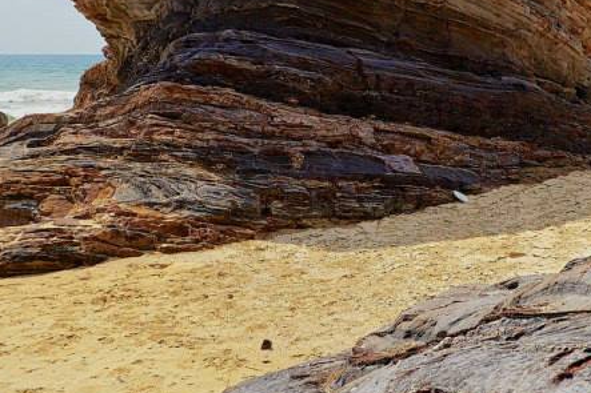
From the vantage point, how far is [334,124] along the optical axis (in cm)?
1207

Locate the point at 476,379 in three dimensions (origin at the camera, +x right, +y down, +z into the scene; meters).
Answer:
(0.82, 0.81, 3.04)

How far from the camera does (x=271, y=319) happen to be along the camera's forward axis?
23.5 ft

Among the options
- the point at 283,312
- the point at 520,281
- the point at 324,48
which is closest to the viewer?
the point at 520,281

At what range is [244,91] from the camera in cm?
1233

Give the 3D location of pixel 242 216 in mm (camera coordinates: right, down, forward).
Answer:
(-854, 287, 10346)

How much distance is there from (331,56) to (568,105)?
6.56 metres

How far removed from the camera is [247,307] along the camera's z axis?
7.54m

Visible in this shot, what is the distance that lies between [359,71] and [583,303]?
10065 millimetres

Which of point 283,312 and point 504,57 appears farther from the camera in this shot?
point 504,57

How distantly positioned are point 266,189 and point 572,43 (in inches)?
427

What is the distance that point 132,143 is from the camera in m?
11.2

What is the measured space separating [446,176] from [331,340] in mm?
6656

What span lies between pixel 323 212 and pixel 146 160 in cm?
316

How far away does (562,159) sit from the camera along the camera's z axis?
14377 millimetres

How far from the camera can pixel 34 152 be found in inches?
448

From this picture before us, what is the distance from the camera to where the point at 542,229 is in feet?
32.4

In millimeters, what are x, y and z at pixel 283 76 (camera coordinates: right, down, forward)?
(-238, -2402, 12493)

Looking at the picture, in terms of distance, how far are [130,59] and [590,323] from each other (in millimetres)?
17079

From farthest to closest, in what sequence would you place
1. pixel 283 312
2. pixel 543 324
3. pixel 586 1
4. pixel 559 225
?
pixel 586 1 > pixel 559 225 > pixel 283 312 > pixel 543 324

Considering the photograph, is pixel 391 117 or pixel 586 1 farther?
pixel 586 1

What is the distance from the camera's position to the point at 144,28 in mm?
17661

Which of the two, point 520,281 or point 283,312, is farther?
point 283,312
